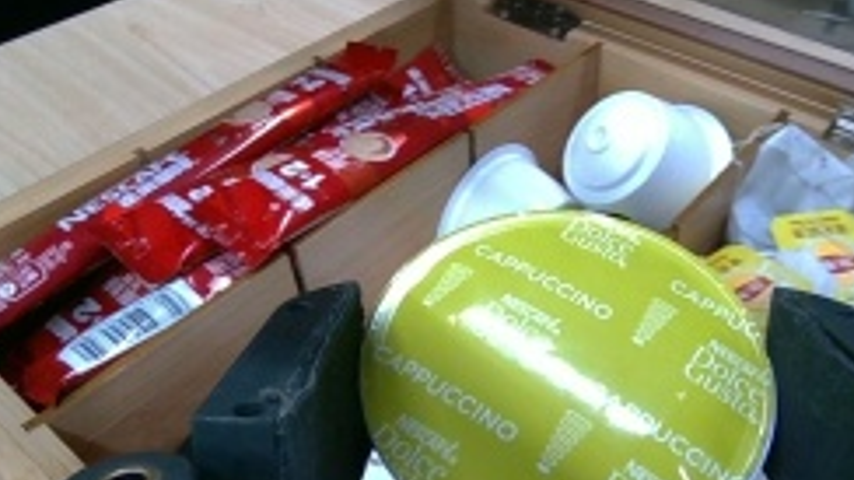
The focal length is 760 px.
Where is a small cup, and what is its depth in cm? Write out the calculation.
Pixel: (645, 145)
Opposite edges: (573, 134), (713, 180)
Size in pixels = √((713 - 573)² + (180 - 134)²) = 147 px
Real size ≈ 4.5 cm
Distance = focal length · real size / size in pixels = 760 · 4.5 / 147 = 23.3 cm
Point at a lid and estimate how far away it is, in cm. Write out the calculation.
Pixel: (568, 394)
Opposite edges: (362, 387), (771, 387)
Size in pixels = 771 - 362 = 409 px
Real size ≈ 4.6 cm
Distance = focal length · real size / size in pixels = 760 · 4.6 / 409 = 8.5 cm
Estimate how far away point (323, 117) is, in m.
0.241
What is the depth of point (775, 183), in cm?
22.9
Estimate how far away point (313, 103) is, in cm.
23.6
